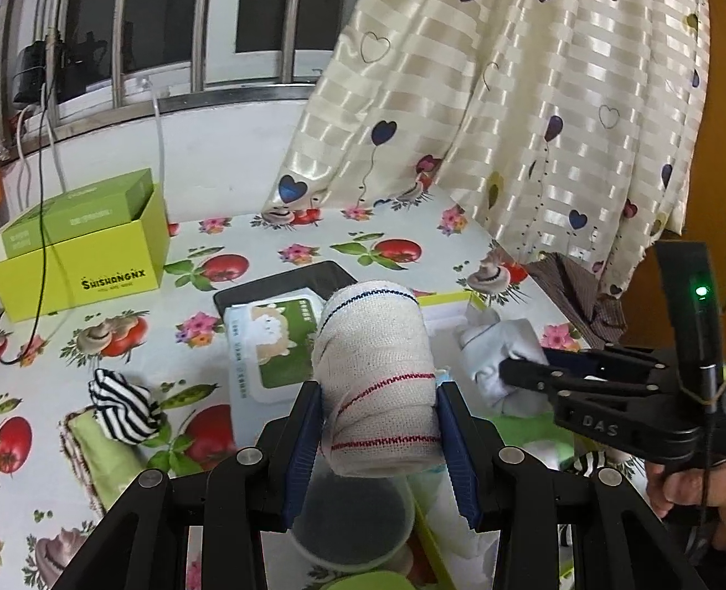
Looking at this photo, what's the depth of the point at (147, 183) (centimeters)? I'd say 38.7 cm.
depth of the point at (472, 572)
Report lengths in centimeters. Around 16.0 cm.
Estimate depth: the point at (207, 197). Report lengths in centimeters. 51.1 cm or so.
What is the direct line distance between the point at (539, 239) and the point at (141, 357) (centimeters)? My estimate is 82.7 cm.
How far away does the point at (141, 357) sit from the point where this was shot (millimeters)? Depth: 288 mm.
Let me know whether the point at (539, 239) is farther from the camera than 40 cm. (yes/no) Yes
